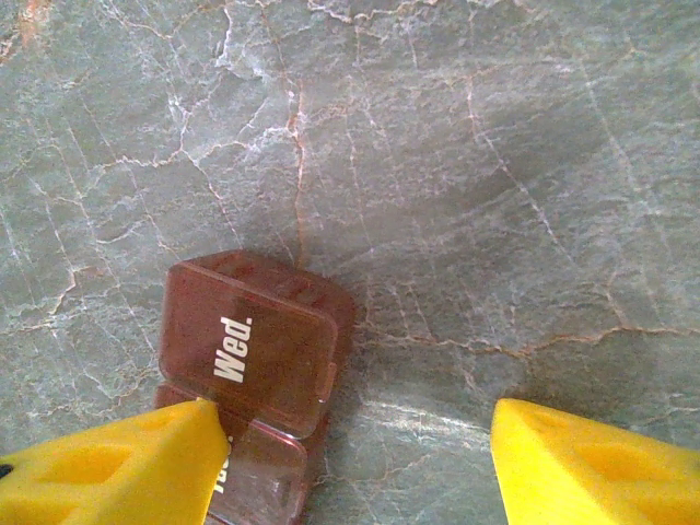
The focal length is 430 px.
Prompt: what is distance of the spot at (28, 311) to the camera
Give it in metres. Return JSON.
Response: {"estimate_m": 0.141}

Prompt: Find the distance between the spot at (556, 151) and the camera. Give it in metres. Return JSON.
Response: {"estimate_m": 0.081}

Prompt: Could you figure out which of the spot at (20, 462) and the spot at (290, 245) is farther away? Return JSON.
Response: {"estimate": "spot at (290, 245)"}

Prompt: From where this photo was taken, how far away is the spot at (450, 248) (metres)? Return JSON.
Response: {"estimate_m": 0.091}

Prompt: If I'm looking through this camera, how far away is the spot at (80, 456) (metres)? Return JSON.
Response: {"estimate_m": 0.069}

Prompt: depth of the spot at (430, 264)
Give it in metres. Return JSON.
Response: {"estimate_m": 0.093}

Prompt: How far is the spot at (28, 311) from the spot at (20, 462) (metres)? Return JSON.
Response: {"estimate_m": 0.096}

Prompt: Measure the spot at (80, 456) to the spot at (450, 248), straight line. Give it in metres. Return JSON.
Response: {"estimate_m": 0.077}

